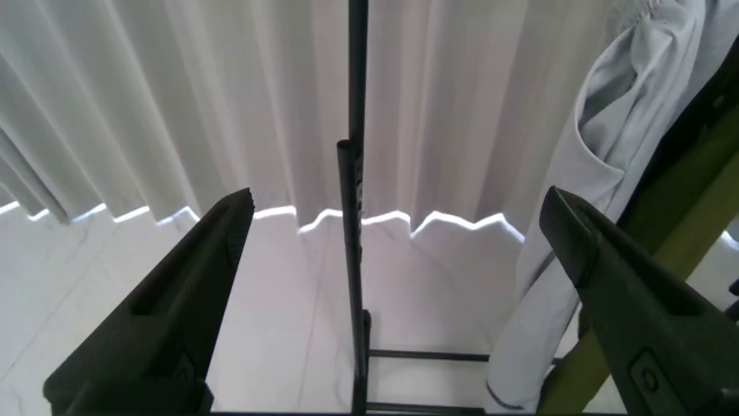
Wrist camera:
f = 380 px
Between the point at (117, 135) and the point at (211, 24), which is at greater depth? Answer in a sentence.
Depth comparison of the point at (117, 135) and the point at (211, 24): the farther is the point at (117, 135).

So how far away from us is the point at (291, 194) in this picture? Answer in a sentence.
In this image, the depth of the point at (291, 194) is roughly 134.5 cm.

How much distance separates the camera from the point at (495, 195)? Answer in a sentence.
From the lens, the point at (495, 195) is about 137.0 cm away.

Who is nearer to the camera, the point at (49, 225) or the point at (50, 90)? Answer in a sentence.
Of the point at (49, 225) and the point at (50, 90), the one in front from the camera's view is the point at (50, 90).

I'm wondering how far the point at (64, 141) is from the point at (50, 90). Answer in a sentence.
Measured in 3D, the distance from the point at (50, 90) to the point at (64, 141) is 17.9 cm.

